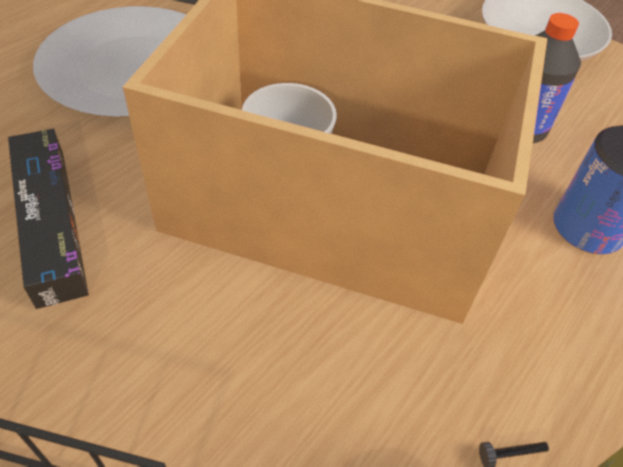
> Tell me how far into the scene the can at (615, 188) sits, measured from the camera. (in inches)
20.6 inches
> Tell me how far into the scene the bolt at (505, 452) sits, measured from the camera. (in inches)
17.7 inches
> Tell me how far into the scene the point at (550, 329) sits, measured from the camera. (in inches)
21.0 inches
